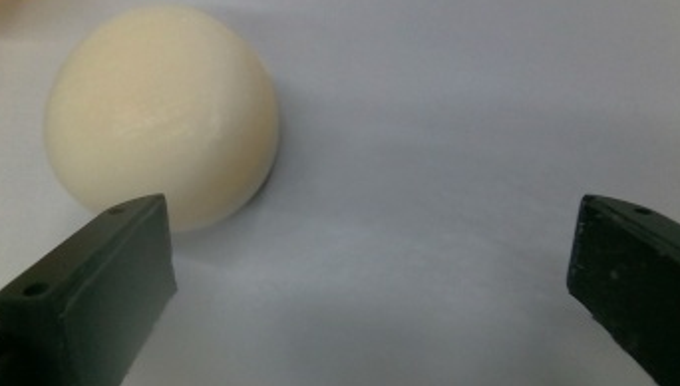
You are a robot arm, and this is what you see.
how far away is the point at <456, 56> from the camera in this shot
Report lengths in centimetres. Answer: 14.0 centimetres
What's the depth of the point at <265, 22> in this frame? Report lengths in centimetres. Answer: 15.6 centimetres
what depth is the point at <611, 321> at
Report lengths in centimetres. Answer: 8.2 centimetres
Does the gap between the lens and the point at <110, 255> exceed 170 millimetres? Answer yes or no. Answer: No
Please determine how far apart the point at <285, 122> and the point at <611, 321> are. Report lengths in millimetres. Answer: 106 millimetres
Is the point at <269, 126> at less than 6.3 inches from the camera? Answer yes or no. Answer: Yes
